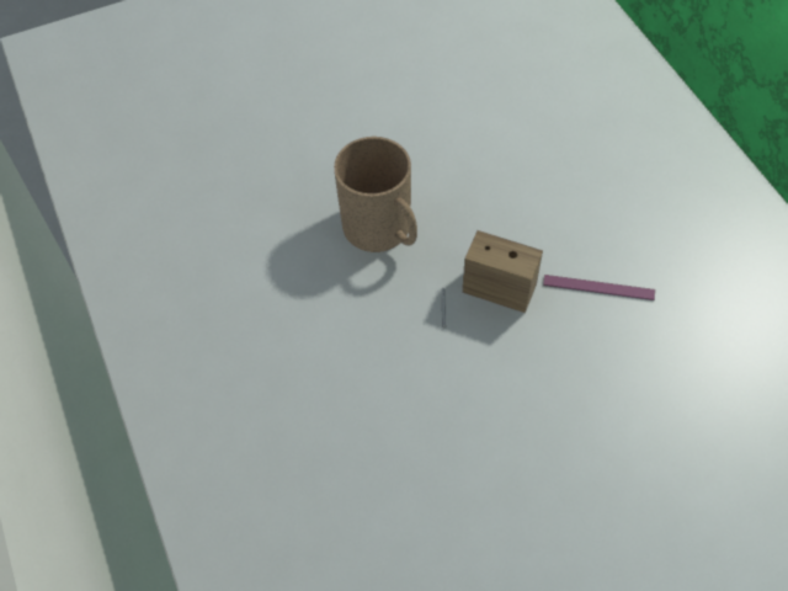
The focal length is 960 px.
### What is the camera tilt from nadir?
32°

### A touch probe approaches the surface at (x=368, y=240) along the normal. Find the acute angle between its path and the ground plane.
2°

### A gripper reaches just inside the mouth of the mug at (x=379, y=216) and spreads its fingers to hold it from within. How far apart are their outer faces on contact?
8.0 cm

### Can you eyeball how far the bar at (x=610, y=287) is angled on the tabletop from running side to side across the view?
10°

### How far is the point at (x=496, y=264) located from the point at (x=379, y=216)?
14.3 cm

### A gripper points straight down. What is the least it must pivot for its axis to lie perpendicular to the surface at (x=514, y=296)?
90°

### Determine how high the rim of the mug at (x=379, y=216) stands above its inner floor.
10.2 cm

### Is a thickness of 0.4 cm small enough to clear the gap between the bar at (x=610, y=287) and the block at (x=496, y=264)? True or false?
True

